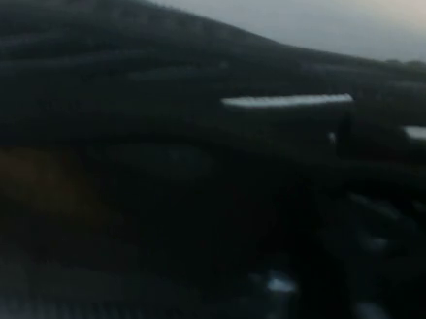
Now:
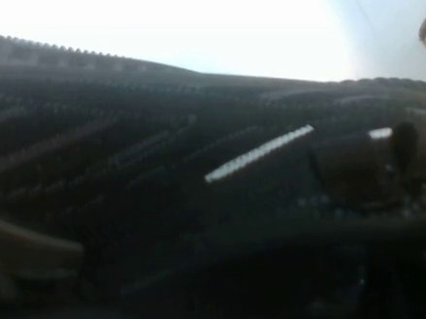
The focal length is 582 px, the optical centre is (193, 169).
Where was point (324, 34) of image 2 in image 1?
out of view
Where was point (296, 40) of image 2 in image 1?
out of view
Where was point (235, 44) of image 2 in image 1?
out of view
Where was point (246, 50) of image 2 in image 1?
out of view
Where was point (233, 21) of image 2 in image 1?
out of view
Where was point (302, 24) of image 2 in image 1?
out of view
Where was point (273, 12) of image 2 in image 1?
out of view
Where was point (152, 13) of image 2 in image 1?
out of view
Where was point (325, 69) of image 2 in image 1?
out of view
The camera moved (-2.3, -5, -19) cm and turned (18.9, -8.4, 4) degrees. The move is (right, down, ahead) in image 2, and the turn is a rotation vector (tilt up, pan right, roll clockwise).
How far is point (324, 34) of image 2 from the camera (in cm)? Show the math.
Match in image 1: out of view, so can't triangulate
Depth by eye ~ 35.8 cm
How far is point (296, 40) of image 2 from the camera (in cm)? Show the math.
Match in image 1: out of view, so can't triangulate
Depth by eye ~ 36.0 cm
